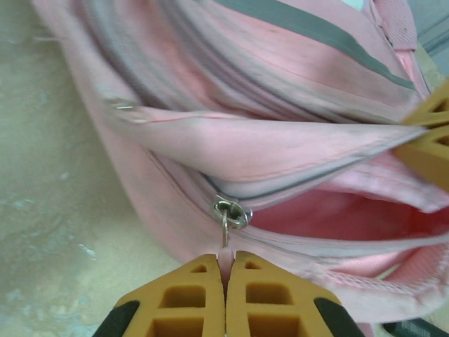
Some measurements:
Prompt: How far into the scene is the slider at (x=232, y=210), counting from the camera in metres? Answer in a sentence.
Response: In this image, the depth of the slider at (x=232, y=210) is roughly 0.092 m.

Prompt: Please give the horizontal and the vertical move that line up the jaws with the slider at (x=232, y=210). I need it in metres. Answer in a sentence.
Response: Lining up the fingers on the slider at (x=232, y=210) means moving them 0.001 m right and 0.019 m up.

